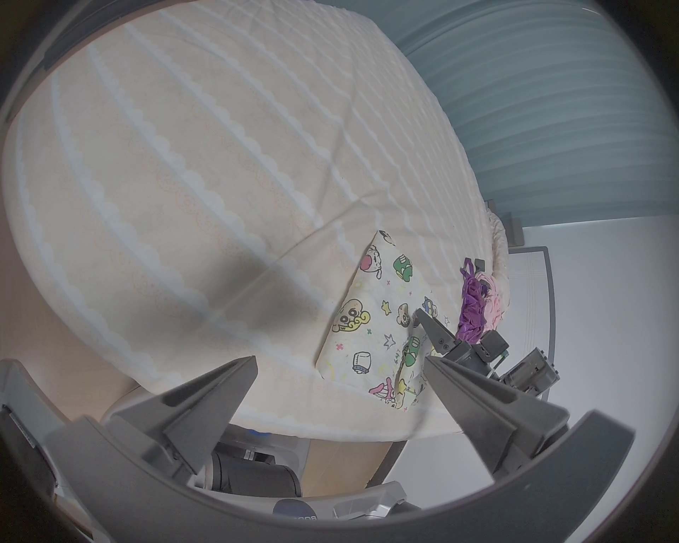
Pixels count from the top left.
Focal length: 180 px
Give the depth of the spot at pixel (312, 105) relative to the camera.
It's about 22.0 centimeters away.
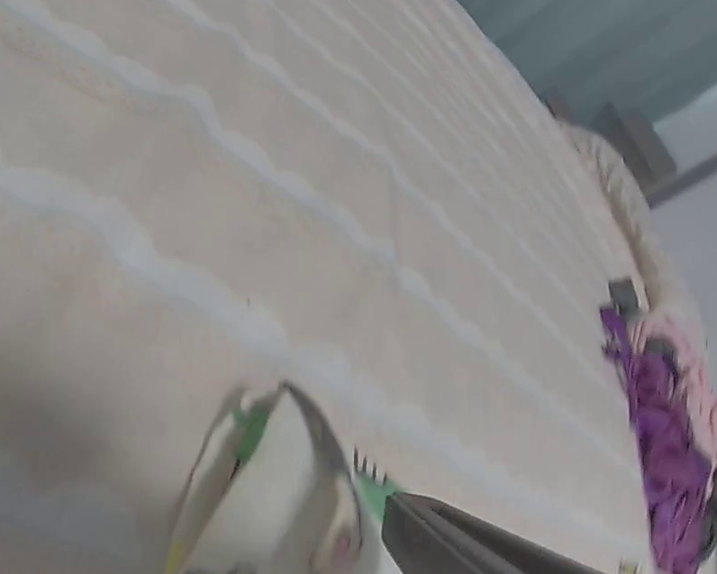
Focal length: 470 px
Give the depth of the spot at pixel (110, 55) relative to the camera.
It's about 15.0 centimeters away.
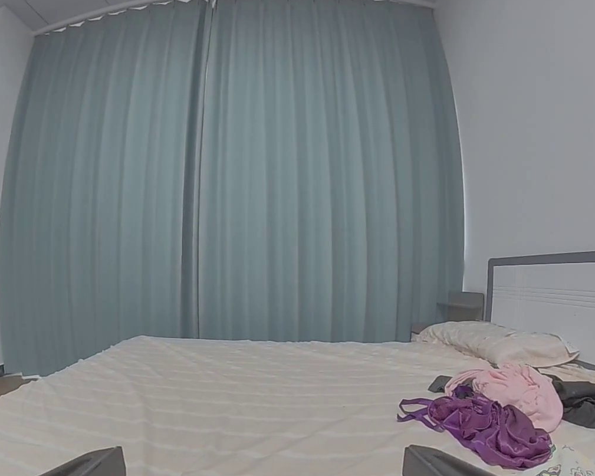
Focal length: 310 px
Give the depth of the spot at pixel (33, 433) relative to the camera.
It's about 39.4 centimeters away.
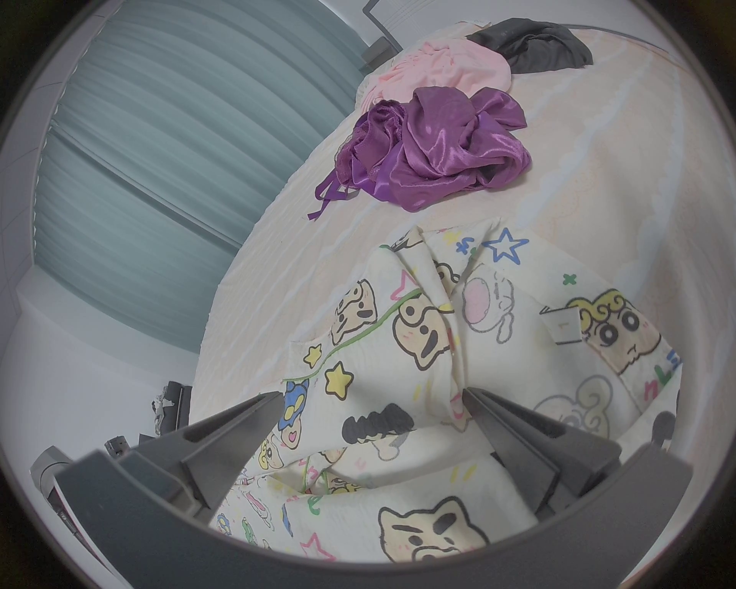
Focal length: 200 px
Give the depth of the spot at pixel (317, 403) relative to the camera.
It's about 12.6 centimeters away.
